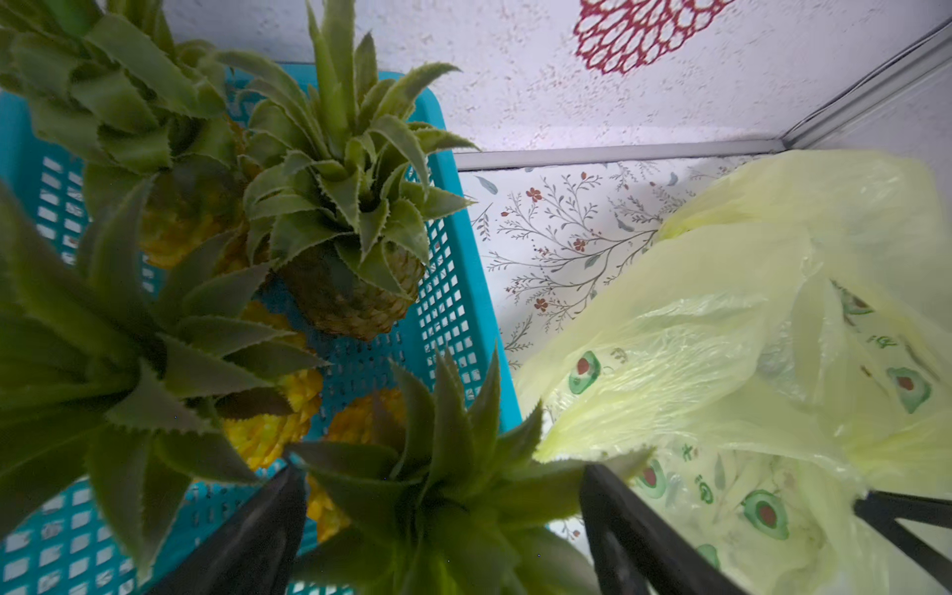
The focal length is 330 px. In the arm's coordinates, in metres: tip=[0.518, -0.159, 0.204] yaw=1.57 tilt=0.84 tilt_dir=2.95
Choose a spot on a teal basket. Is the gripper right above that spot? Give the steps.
Teal basket: pixel (61, 554)
Where the gripper would land: (404, 444)
Error right in the image ≈ -0.176 m
Error up in the image ≈ -0.044 m
Image right, in the arm's axes = (cos(yaw), sin(yaw)) = (cos(1.57), sin(1.57)) = (0.001, 1.000)
Image up, in the arm's axes = (-sin(yaw), cos(yaw)) = (-1.000, 0.001)
Move = error right × image right + error up × image up = -0.176 × (0.001, 1.000) + (-0.044) × (-1.000, 0.001) = (0.044, -0.176) m
Target = tip + move = (0.518, -0.159) + (0.044, -0.176) = (0.562, -0.335) m
Distance to move = √(0.044² + (-0.176)²) = 0.181 m
Lined up (within 0.02 m)? 0.181 ≥ 0.02, so no
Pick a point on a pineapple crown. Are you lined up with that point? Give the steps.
Pineapple crown: pixel (127, 375)
Where the gripper would land: (404, 444)
Error right in the image ≈ -0.102 m
Error up in the image ≈ 0.029 m
Image right, in the arm's axes = (cos(yaw), sin(yaw)) = (cos(1.57), sin(1.57)) = (0.001, 1.000)
Image up, in the arm's axes = (-sin(yaw), cos(yaw)) = (-1.000, 0.001)
Move = error right × image right + error up × image up = -0.102 × (0.001, 1.000) + 0.029 × (-1.000, 0.001) = (-0.029, -0.102) m
Target = tip + move = (0.518, -0.159) + (-0.029, -0.102) = (0.489, -0.261) m
Distance to move = √((-0.029)² + (-0.102)²) = 0.106 m
Lined up (within 0.02 m)? 0.106 ≥ 0.02, so no
